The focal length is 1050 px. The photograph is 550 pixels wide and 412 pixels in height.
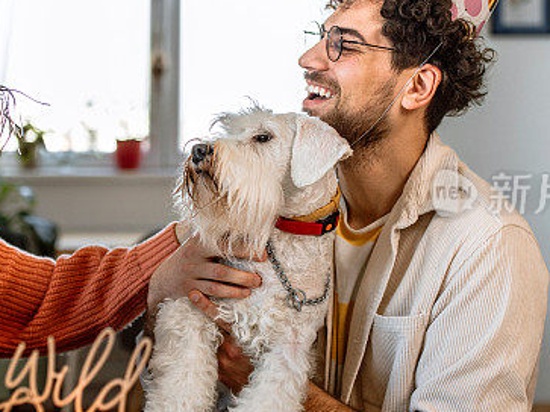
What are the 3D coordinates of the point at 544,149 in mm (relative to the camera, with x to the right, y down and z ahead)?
(1454, -310, 5871)

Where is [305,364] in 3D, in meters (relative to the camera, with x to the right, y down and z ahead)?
(0.05, 0.24, 1.62)

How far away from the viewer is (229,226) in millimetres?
1597

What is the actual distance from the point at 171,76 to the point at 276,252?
4.16 m

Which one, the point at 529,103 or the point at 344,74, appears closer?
the point at 344,74

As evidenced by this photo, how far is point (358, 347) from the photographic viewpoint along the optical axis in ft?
6.18

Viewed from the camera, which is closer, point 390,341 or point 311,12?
point 390,341

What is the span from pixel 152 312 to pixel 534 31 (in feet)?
14.7

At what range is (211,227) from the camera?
1606mm

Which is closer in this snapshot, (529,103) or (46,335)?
(46,335)

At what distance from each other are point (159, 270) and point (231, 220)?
0.78 feet

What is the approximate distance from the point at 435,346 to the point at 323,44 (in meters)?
0.60

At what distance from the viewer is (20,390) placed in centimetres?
111

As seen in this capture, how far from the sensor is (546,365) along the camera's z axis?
5895 mm

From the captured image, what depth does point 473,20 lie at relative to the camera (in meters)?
2.06

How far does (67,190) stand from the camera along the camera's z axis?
18.2 feet

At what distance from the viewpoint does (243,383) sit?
165 cm

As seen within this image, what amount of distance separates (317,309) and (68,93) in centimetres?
420

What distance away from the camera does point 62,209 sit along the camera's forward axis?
18.2 ft

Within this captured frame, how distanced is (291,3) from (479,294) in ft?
13.8

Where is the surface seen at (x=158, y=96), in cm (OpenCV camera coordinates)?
(-64, -60, 569)
